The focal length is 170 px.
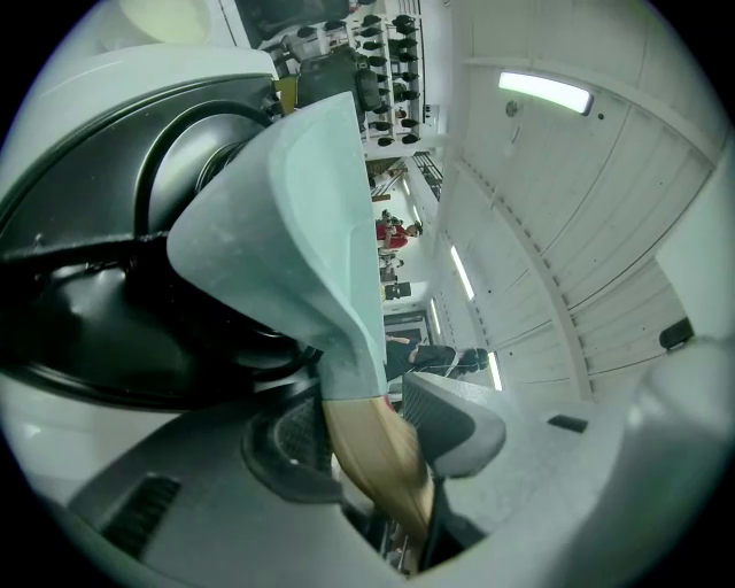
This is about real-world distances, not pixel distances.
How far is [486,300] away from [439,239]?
6.736 ft

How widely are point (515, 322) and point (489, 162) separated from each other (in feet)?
8.26

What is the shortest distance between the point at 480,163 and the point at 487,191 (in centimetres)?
56.5

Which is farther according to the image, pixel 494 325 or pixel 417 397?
pixel 494 325

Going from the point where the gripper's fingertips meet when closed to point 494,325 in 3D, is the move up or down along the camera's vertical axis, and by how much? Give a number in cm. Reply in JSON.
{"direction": "down", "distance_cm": 56.6}

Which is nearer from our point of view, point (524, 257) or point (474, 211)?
point (524, 257)

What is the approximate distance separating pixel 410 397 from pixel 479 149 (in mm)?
3681

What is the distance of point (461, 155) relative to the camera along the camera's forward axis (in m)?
2.71

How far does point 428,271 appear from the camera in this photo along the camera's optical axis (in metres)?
4.37

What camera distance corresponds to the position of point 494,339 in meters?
2.75

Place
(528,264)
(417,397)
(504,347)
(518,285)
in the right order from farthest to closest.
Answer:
(504,347), (518,285), (528,264), (417,397)

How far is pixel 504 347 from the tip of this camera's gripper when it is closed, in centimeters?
337.4

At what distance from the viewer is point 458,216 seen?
3.52 m

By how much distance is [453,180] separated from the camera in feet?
10.53

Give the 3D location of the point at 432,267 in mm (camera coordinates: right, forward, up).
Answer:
(1634, 4351, 639)

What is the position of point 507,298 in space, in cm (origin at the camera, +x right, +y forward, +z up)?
(217.1, 233.3, -10.3)

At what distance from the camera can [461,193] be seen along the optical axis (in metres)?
3.17

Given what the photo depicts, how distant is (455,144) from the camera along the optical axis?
2.52 m

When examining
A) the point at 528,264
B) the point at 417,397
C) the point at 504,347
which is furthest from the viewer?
the point at 504,347

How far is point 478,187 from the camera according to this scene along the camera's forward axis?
7.703 feet

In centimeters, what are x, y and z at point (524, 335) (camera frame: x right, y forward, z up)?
(219.1, 194.7, -63.0)

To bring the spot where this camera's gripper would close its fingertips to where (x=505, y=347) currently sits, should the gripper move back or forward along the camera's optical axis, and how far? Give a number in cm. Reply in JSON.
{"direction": "forward", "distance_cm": 230.0}

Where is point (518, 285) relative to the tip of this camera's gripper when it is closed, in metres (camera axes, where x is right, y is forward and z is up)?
(2.115, 1.927, 0.141)

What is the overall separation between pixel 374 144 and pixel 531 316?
3.56m

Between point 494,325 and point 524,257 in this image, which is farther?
point 494,325

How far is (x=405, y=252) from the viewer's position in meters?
4.35

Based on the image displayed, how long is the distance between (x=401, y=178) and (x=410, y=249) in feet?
7.11
